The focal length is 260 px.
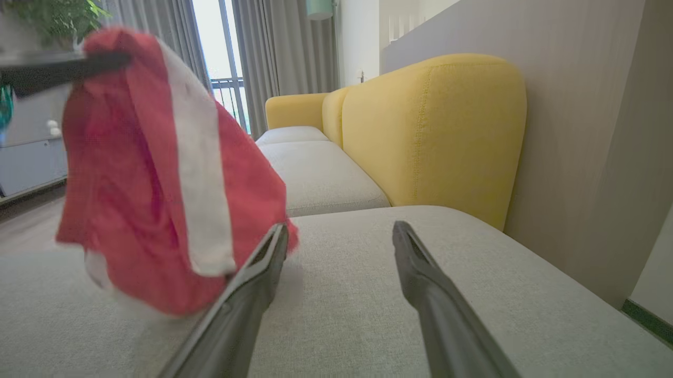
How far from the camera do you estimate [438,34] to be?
3.340 feet

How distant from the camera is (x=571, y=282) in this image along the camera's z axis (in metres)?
0.320

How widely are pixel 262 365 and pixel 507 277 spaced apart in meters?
0.297

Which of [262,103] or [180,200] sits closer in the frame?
[180,200]

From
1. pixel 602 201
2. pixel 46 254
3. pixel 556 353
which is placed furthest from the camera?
pixel 602 201

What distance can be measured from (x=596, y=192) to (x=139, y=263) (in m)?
0.758

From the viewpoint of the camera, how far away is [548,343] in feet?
0.758

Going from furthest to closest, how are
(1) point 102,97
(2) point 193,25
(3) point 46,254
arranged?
(2) point 193,25 > (3) point 46,254 > (1) point 102,97

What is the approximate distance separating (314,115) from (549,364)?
2.788 metres

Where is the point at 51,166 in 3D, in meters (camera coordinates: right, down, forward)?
(-2.339, -0.358, 2.017)

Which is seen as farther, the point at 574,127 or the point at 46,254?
the point at 574,127

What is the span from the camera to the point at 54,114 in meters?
2.400

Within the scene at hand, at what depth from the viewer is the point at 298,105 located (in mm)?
2697

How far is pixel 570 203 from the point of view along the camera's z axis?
557 mm

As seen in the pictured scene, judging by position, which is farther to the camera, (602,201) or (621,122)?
(602,201)

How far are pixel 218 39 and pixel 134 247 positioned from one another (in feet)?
13.158

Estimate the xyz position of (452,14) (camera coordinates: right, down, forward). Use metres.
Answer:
(0.417, -0.705, 0.913)

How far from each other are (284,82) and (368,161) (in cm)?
296.5

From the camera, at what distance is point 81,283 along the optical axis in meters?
0.331

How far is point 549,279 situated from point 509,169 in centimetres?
44.1

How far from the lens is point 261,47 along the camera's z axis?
10.670 feet

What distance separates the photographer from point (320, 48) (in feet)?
10.953

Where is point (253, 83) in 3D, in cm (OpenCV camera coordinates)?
(-110.2, -166.3, 339.2)
